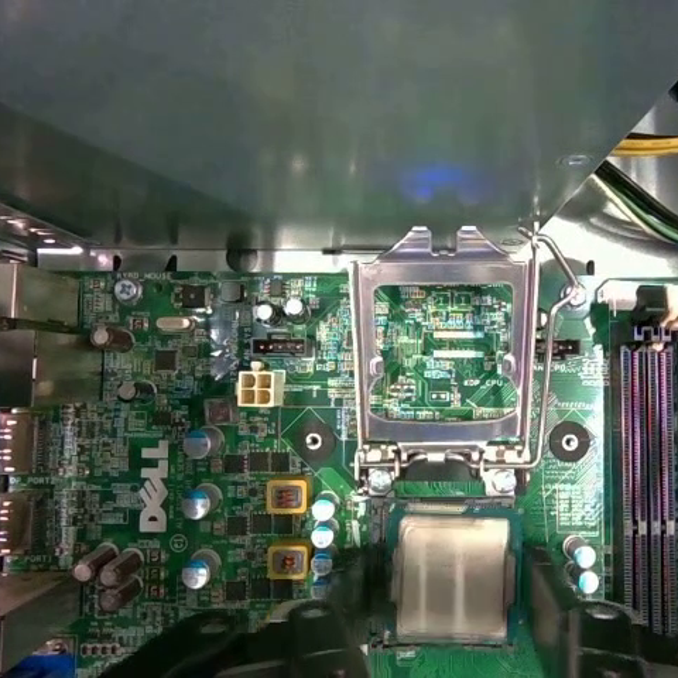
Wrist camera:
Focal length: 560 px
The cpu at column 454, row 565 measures 31 mm across.
